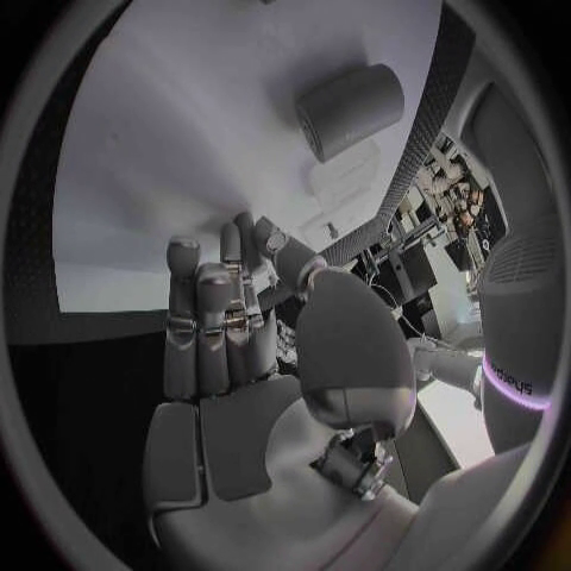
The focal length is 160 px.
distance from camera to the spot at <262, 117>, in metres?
approximately 0.071 metres

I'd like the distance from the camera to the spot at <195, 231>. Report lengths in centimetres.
approximately 11.3 centimetres

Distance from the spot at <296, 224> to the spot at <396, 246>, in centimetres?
approximately 120.1 centimetres

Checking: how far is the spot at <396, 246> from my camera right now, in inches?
approximately 40.1 inches

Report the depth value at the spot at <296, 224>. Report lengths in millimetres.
approximately 197 millimetres

